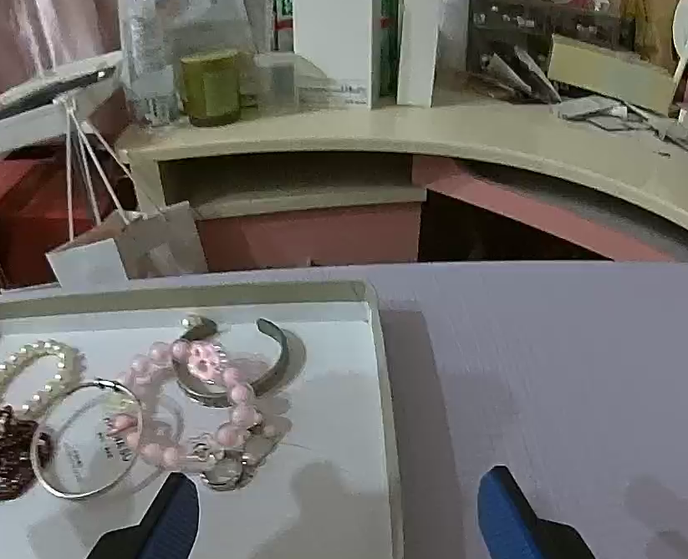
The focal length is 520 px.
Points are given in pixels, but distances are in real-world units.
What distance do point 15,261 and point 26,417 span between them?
0.497 metres

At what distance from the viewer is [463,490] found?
22.0 centimetres

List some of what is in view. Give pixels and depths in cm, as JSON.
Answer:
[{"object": "lavender desk", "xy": [632, 390], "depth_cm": 26.4}, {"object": "table", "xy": [675, 390], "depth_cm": 26.2}, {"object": "tray", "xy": [264, 549], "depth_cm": 19.8}]

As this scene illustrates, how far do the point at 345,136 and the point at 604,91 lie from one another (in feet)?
1.501

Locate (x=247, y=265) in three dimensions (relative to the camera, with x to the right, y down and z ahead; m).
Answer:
(-0.136, -0.022, 0.729)

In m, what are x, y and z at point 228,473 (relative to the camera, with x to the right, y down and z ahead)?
(-0.055, 0.091, 0.228)

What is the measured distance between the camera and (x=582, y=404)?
25.8cm

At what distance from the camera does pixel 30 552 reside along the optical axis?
7.37 inches

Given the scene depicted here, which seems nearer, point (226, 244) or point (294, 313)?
point (294, 313)

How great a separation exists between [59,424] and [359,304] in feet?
0.622

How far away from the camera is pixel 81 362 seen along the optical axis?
0.290 m

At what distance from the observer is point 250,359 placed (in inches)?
11.39

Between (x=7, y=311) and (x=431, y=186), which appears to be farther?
(x=431, y=186)

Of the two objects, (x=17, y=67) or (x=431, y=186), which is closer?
(x=431, y=186)

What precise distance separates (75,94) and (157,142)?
12.5 cm

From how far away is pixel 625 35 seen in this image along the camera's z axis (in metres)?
0.827

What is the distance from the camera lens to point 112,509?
21.1 centimetres

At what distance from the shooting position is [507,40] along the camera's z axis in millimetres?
796
